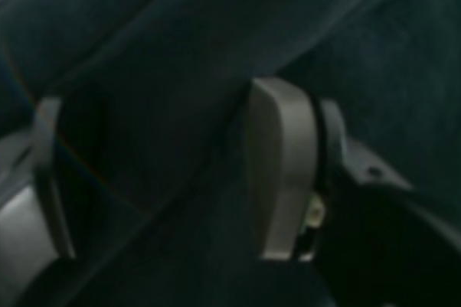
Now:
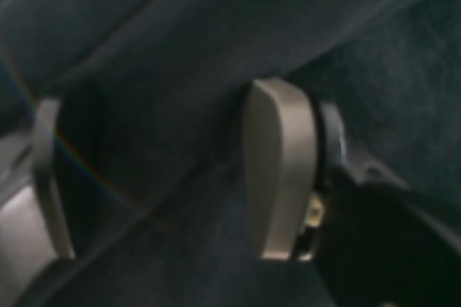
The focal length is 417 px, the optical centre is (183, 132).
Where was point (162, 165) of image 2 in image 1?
moved
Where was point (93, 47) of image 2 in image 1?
moved
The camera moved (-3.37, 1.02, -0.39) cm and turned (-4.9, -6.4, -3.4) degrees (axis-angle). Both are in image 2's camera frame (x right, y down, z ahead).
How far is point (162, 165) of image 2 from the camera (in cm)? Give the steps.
Same point in image 1: it moved, so can't triangulate
Estimated depth ≈ 11.7 cm
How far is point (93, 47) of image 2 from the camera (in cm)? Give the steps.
Same point in image 1: it moved, so can't triangulate
Estimated depth ≈ 11.2 cm
